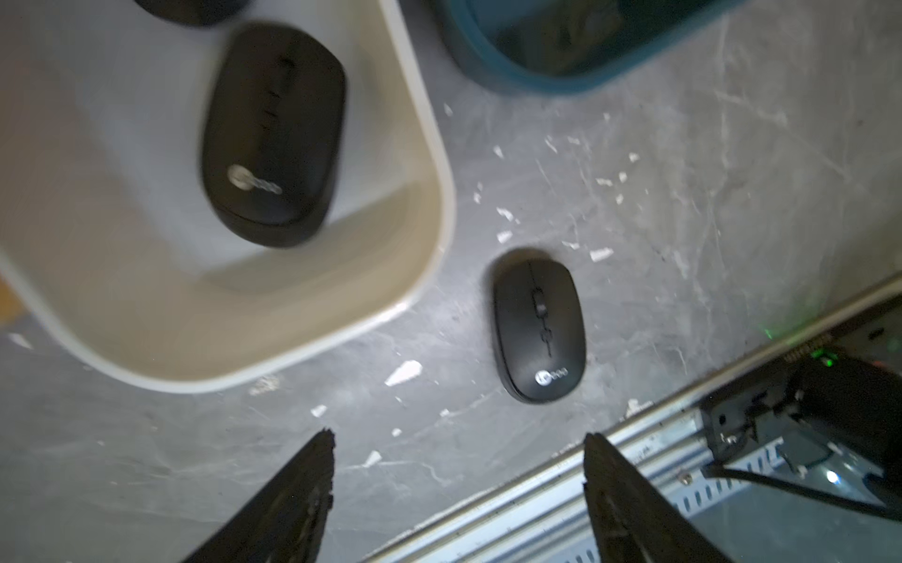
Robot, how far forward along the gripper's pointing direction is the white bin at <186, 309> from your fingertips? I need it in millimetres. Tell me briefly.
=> Something like 94 mm.
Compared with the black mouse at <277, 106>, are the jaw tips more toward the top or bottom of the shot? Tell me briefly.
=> The jaw tips are nearer the bottom of the shot than the black mouse at <277, 106>.
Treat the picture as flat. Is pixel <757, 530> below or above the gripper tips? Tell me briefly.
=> Pixel <757, 530> appears below the gripper tips in the picture.
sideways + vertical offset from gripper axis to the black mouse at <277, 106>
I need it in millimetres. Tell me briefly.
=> Approximately 80 mm to the left and 87 mm up.
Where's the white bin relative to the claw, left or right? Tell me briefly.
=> Left, judging by the image.
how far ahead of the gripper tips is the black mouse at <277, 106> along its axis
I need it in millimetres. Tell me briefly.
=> 97 mm ahead.
